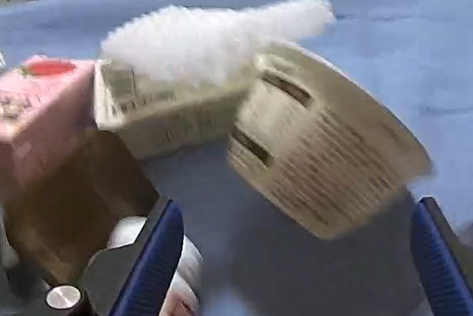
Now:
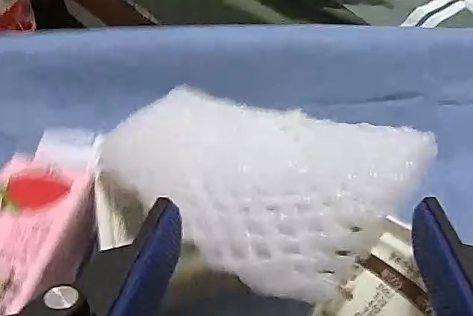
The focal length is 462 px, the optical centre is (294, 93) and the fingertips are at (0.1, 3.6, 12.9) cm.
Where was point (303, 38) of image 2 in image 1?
out of view
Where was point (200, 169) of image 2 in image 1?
[174, 55]
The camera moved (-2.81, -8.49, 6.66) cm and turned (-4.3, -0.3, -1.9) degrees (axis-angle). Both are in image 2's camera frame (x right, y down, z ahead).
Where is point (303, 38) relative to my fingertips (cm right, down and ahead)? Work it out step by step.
In image 1: out of view, so can't triangulate
Estimated depth ≈ 30.5 cm
Right of the camera = (x − centre x) × depth / focal length = (303 − 294) × 30.5 / 462 = 0.6 cm
Down from the camera = (y − centre y) × depth / focal length = (38 − 93) × 30.5 / 462 = -3.6 cm
From the fingertips = (right, down, depth) − fingertips = (0.6, -3.6, 30.5) − (0.1, 3.6, 12.9) = (0.5, -7.2, 17.6) cm
Would closing now pinch that exact spot? no
